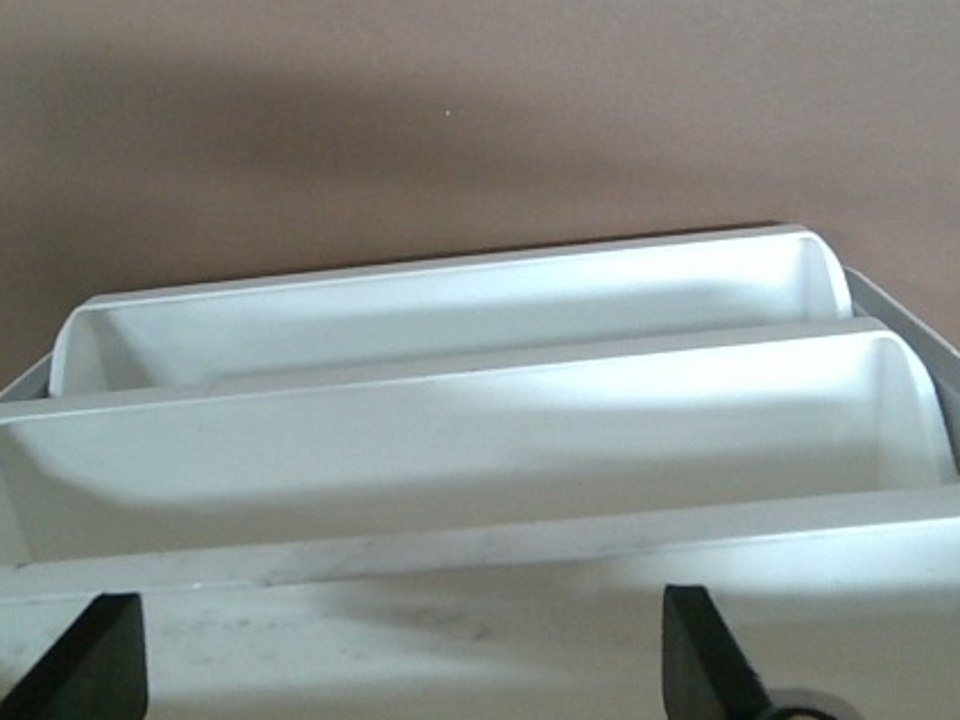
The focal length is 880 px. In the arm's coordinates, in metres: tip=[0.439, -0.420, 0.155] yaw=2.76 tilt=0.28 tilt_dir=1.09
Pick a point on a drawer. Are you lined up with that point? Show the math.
Drawer: at (408, 619)
Spot straight below the gripper: (410, 581)
Offset right in the image ≈ 0.000 m
Offset up in the image ≈ -0.008 m
Image right, in the arm's axes = (cos(yaw), sin(yaw)) = (cos(2.76), sin(2.76)) = (-0.928, 0.372)
Image up, in the arm's axes = (-sin(yaw), cos(yaw)) = (-0.372, -0.928)
Move = offset right × image right + offset up × image up = 0.000 × (-0.928, 0.372) + (-0.008) × (-0.372, -0.928) = (0.003, 0.007) m
Goal = tip + move = (0.439, -0.420) + (0.003, 0.007) = (0.442, -0.413) m
Length of the move = √(0.003² + 0.007²) = 0.008 m
Lined up (within 0.02 m)? 0.008 < 0.02, so yes
